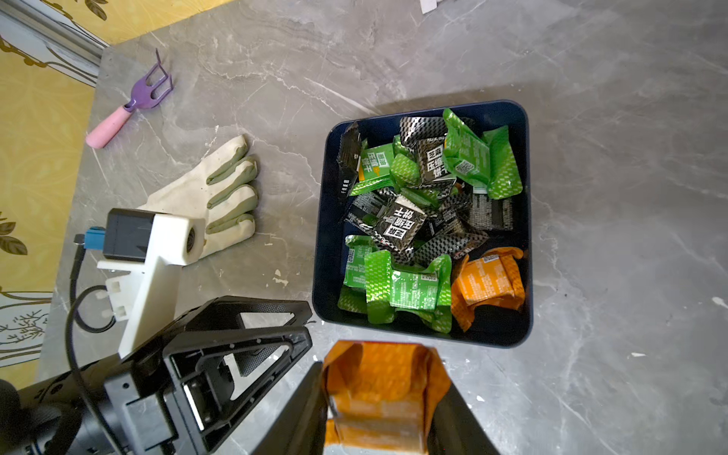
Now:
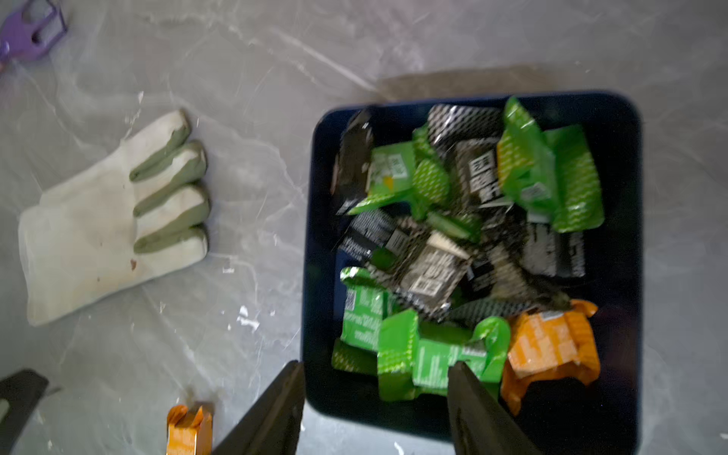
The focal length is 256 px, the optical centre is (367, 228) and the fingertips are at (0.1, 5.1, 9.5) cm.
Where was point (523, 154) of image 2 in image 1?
[453, 141]
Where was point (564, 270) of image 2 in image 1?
[497, 225]
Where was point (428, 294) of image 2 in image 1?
[396, 237]
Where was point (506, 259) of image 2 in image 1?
[453, 217]
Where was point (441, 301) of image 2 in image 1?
[406, 243]
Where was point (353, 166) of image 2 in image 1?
[347, 156]
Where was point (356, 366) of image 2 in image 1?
[356, 307]
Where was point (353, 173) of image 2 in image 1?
[348, 161]
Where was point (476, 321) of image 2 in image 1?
[432, 259]
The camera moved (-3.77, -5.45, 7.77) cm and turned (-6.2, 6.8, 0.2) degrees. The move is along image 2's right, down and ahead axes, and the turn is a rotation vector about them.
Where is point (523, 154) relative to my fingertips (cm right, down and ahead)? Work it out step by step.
Match in image 1: (453, 141)
Lens distortion: small
Corrected for the turn = (453, 141) rotated by (6.2, -6.8, -0.2) degrees = (423, 112)
Shift in x = 423 - 523 = -100 px
Pixels from centre = 423 - 367 = 56 px
Depth = (focal length * move right - pixels from centre * move ahead) / shift = (256 * (-3.77) - 56 * 7.77) / (-100) = (-965.12 - 435.12) / (-100) = -1400.24 / (-100) = 14.0 cm
Right of the camera ~ 8.5 cm
Down from the camera ~ -3.8 cm
From the fingertips = (right, down, depth) - fingertips = (8.5, -3.8, 14.0) - (0.1, 5.1, 9.5) = (8.4, -8.9, 4.5) cm
Between the fingers? no
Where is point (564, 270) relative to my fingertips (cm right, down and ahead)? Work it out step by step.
Match in image 1: (497, 225)
Lens distortion: small
Corrected for the turn = (497, 225) rotated by (6.2, -6.8, -0.2) degrees = (461, 198)
Shift in x = 461 - 564 = -103 px
Pixels from centre = 461 - 367 = 94 px
Depth = (focal length * move right - pixels from centre * move ahead) / shift = (256 * (-3.77) - 94 * 7.77) / (-103) = (-965.12 - 730.38) / (-103) = -1695.5 / (-103) = 16.5 cm
Right of the camera ~ 12.7 cm
Down from the camera ~ 2.5 cm
From the fingertips = (right, down, depth) - fingertips = (12.7, 2.5, 16.5) - (0.1, 5.1, 9.5) = (12.6, -2.6, 7.0) cm
Between the fingers? no
